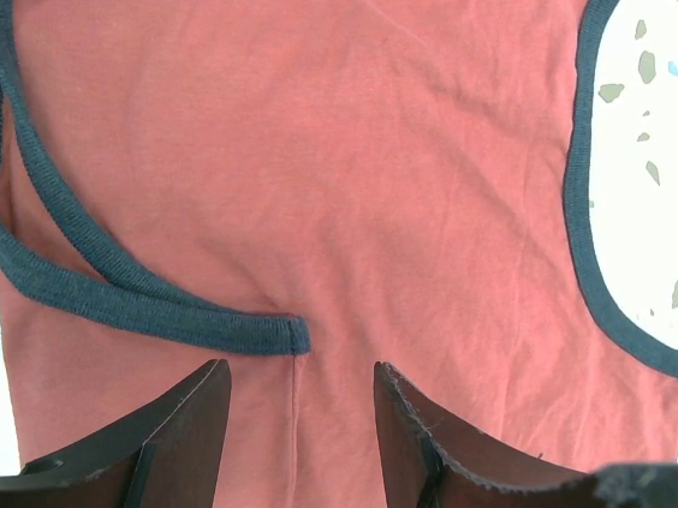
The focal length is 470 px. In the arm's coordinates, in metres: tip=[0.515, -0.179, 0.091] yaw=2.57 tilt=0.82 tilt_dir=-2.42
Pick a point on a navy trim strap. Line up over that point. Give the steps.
Navy trim strap: at (677, 363)
Going straight down, the gripper lands at: (263, 336)
Offset right in the picture ≈ 0.264 m
Offset up in the picture ≈ -0.028 m
Picture right, in the arm's axes = (cos(yaw), sin(yaw)) = (cos(2.57), sin(2.57)) = (-0.841, 0.541)
Picture up, in the arm's axes = (-sin(yaw), cos(yaw)) = (-0.541, -0.841)
Move = offset right * picture right + offset up * picture up = 0.264 * (-0.841, 0.541) + (-0.028) * (-0.541, -0.841) = (-0.207, 0.166) m
Target = tip + move = (0.515, -0.179) + (-0.207, 0.166) = (0.308, -0.013) m
Length of the move = sqrt((-0.207)^2 + 0.166^2) = 0.265 m
Lined up before the move (within 0.02 m)? 0.265 >= 0.02, so no
